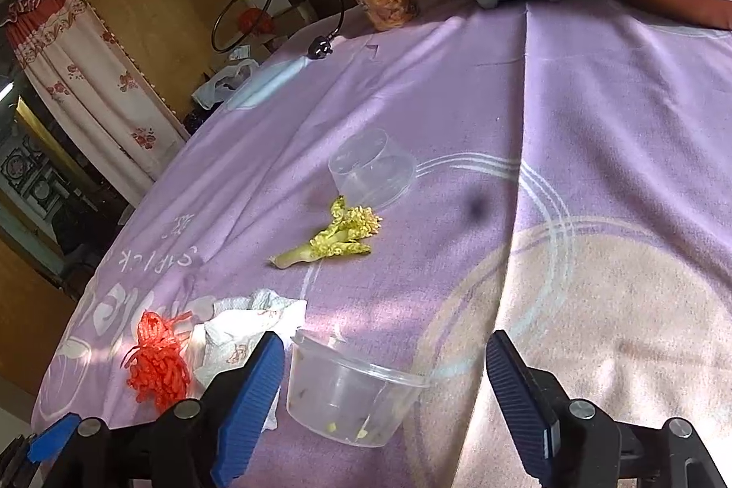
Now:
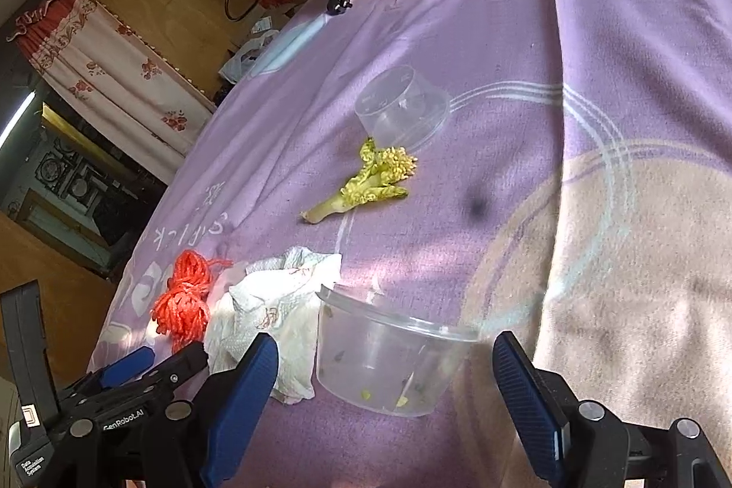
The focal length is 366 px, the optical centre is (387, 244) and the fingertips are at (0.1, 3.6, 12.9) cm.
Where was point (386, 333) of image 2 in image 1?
[348, 376]
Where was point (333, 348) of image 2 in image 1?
[299, 385]
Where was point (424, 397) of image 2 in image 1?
[380, 432]
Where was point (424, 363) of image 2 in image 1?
[381, 403]
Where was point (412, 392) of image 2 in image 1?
[370, 427]
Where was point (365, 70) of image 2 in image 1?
[340, 124]
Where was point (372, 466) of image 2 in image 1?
out of view
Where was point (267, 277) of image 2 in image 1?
[237, 316]
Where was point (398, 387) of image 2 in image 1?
[357, 422]
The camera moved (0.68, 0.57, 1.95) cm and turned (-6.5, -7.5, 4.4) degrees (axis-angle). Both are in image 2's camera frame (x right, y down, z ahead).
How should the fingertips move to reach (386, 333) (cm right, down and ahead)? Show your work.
In image 1: (348, 376)
Lens distortion: too large to triangulate
Depth: about 11.2 cm
Right of the camera = (x - centre x) * depth / focal length = (386 - 387) * 11.2 / 366 = 0.0 cm
Down from the camera = (y - centre y) * depth / focal length = (333 - 244) * 11.2 / 366 = 2.7 cm
From the fingertips = (right, down, depth) - fingertips = (0.0, 2.7, 11.2) - (0.1, 3.6, 12.9) = (-0.1, -0.9, -1.7) cm
Between the fingers? maybe
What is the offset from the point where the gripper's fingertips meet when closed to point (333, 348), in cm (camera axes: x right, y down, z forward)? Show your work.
In image 1: (299, 385)
Lens distortion: too large to triangulate
Depth: about 11.9 cm
Right of the camera = (x - centre x) * depth / focal length = (333 - 387) * 11.9 / 366 = -1.8 cm
Down from the camera = (y - centre y) * depth / focal length = (348 - 244) * 11.9 / 366 = 3.4 cm
From the fingertips = (right, down, depth) - fingertips = (-1.8, 3.4, 11.9) - (0.1, 3.6, 12.9) = (-1.9, -0.2, -1.0) cm
Between the fingers? yes
